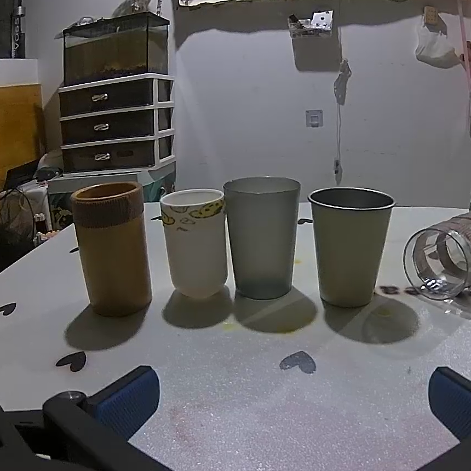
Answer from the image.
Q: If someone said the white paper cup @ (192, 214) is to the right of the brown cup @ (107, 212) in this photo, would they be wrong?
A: no
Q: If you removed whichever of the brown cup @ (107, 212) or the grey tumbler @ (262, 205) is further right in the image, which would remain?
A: the brown cup
